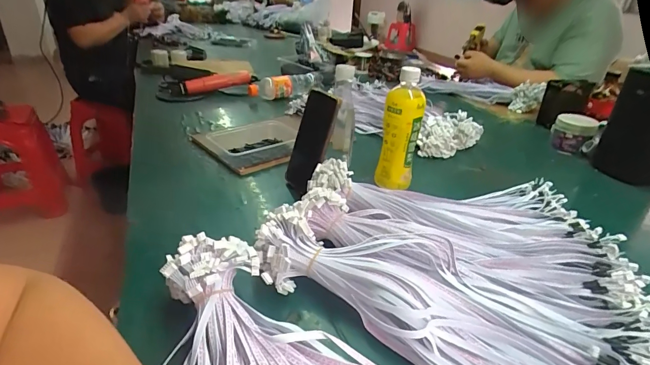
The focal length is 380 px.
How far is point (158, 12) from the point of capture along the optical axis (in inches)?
83.10

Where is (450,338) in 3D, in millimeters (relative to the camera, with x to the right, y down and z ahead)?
(119, 148, 359)

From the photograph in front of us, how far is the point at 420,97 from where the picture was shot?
1.932 ft

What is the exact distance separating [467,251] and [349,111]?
31.6 cm

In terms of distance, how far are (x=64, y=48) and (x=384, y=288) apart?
2.276 metres

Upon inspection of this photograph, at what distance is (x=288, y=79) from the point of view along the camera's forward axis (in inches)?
44.31

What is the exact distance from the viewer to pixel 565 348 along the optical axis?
0.349 metres

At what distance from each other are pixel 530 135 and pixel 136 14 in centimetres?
216.2

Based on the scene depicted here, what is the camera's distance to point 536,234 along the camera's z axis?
19.94 inches

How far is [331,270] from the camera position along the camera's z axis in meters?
0.417

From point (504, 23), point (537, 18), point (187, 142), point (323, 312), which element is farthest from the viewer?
point (504, 23)

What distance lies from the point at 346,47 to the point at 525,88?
0.745 meters

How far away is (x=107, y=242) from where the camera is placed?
186.5 cm

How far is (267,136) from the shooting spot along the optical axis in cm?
79.3

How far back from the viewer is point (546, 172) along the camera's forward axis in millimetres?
744

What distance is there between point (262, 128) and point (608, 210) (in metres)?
0.655

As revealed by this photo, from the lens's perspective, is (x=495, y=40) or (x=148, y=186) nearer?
(x=148, y=186)

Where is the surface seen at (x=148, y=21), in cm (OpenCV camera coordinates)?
(-99.4, -91.0, 213.1)

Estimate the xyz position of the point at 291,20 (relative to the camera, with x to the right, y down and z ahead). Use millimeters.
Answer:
(-217, -1051, 2448)

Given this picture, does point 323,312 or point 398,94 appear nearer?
point 323,312

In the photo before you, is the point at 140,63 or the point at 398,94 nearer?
the point at 398,94

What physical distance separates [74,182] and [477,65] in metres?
2.015

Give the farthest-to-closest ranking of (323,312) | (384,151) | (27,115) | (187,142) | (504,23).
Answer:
1. (27,115)
2. (504,23)
3. (187,142)
4. (384,151)
5. (323,312)
